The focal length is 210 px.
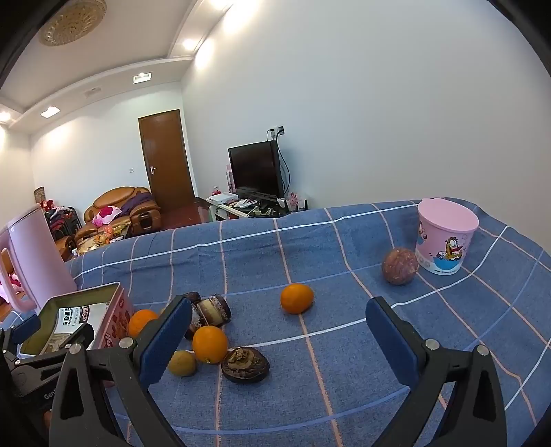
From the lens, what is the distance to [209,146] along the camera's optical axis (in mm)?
2830

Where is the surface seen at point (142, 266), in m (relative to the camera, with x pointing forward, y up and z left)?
(0.309, -0.051, 0.232)

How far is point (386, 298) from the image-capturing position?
22.3cm

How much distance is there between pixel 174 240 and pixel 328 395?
0.318 metres

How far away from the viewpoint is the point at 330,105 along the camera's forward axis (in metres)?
1.083

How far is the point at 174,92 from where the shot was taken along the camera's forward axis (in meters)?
3.206

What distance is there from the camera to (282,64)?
47.55 inches

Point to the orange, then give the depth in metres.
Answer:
(139,322), 0.189 metres

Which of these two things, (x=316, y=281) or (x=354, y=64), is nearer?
(x=316, y=281)

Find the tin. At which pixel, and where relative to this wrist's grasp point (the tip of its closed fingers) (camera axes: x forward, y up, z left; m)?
(115, 309), offset (0.074, -0.057, 0.211)

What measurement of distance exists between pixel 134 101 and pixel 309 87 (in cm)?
380.5

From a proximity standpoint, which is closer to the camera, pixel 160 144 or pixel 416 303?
pixel 416 303

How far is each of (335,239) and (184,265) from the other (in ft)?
0.783

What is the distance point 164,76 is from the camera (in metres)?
2.729

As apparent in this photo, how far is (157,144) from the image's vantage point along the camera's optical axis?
3.376m

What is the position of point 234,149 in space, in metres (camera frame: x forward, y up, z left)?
(1.888, 0.840, 0.419)

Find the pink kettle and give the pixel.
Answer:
(31, 254)

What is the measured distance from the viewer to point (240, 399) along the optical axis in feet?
0.457

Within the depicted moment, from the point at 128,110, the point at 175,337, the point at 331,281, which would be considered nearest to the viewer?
the point at 175,337

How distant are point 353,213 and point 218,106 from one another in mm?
2620
